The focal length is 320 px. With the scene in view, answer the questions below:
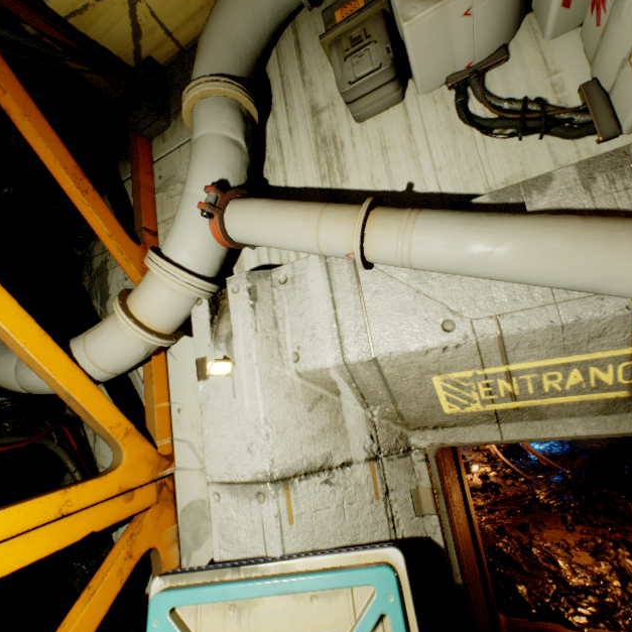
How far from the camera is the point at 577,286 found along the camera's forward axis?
1.54m

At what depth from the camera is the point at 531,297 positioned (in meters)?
1.80

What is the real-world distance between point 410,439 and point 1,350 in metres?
3.84

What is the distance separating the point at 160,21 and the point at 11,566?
198 inches

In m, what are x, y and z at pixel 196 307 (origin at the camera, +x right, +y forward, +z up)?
(-1.03, 2.78, 0.07)

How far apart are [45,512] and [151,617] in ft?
3.59

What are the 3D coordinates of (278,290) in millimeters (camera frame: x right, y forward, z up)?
(-297, 2574, 201)

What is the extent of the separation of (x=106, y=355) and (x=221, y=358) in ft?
3.26

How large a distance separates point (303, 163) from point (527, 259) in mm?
2109

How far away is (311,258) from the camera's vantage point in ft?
8.09

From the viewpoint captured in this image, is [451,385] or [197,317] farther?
[197,317]

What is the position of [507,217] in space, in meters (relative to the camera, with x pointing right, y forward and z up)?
(0.98, 1.63, 0.50)

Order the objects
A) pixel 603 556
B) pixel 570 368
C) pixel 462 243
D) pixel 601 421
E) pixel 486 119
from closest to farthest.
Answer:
1. pixel 462 243
2. pixel 570 368
3. pixel 601 421
4. pixel 486 119
5. pixel 603 556

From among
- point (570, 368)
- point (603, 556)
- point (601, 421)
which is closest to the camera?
point (570, 368)

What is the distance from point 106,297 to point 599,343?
483 centimetres

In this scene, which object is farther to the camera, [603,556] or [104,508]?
[603,556]

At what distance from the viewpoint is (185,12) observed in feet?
11.3

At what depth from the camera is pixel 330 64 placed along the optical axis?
2916 millimetres

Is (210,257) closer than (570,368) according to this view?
No

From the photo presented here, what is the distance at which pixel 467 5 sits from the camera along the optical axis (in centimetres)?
188

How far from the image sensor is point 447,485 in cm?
273

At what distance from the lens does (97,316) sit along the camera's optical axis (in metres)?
4.16

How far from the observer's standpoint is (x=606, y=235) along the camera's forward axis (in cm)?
140
